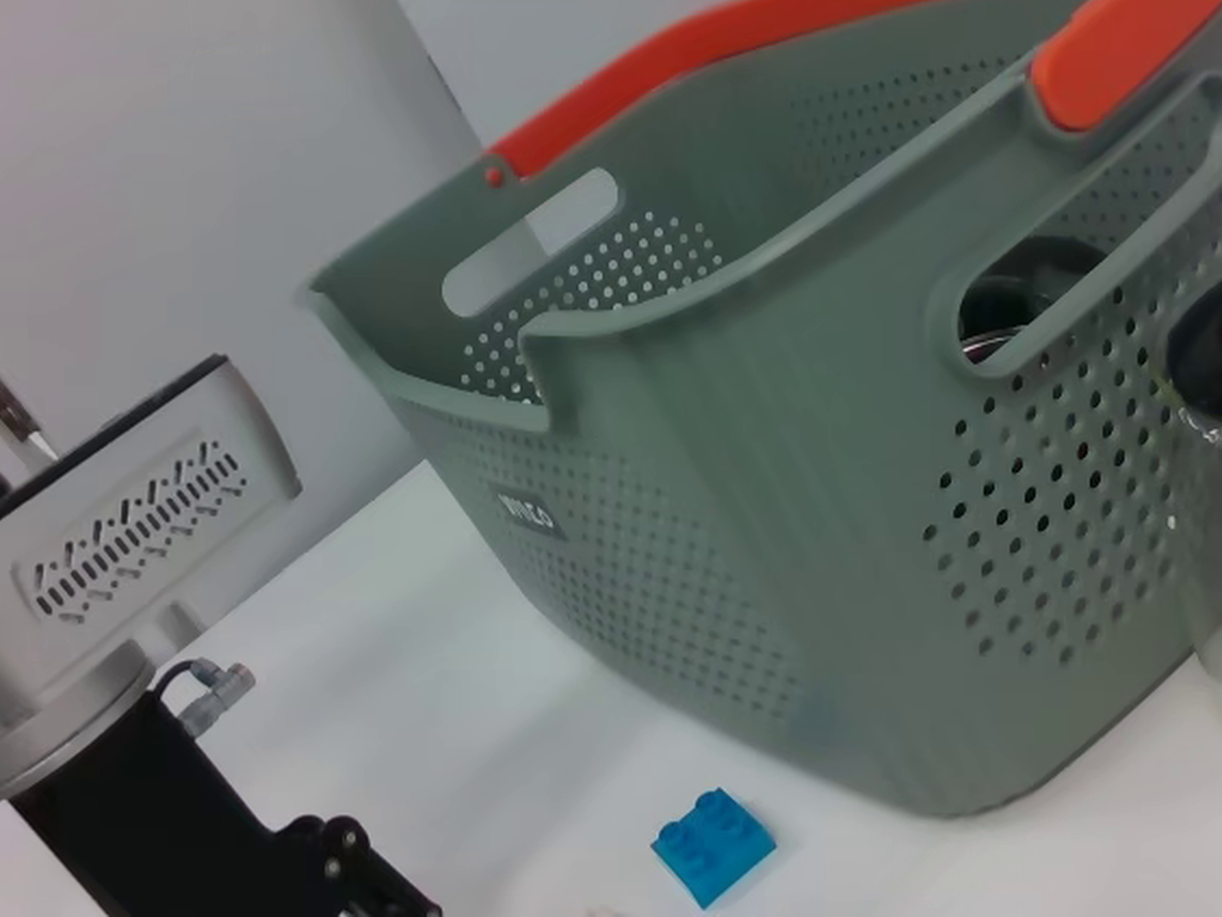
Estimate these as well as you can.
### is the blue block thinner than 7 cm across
Yes.

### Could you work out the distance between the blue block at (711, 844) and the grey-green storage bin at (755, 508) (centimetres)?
Straight line: 13.9 cm.

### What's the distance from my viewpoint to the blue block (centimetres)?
That's 42.7 cm.

